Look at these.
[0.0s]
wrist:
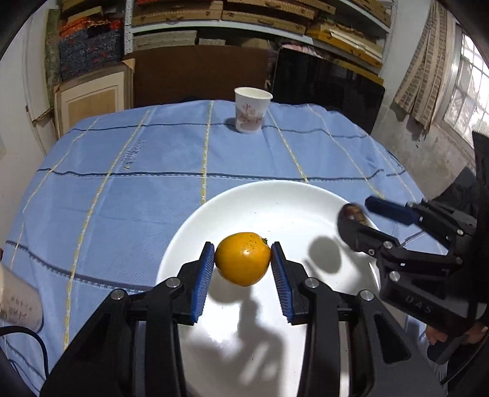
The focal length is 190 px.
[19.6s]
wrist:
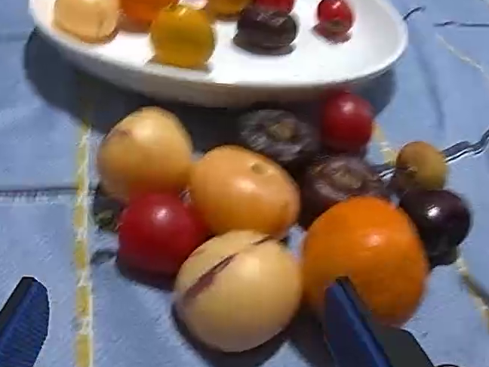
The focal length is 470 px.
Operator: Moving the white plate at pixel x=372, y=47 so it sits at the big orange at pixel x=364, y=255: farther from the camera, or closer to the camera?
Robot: closer
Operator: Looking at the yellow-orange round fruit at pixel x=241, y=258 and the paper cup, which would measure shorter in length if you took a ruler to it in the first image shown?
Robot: yellow-orange round fruit
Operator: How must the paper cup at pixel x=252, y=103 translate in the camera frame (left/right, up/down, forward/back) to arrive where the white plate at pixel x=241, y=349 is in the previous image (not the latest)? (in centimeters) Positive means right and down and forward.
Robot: (-1.9, 30.4, -18.7)
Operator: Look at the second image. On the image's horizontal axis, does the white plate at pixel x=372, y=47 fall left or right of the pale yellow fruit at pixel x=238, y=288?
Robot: right
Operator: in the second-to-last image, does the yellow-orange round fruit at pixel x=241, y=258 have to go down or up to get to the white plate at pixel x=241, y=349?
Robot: down
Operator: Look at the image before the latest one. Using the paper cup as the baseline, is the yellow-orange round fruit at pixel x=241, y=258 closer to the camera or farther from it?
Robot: closer
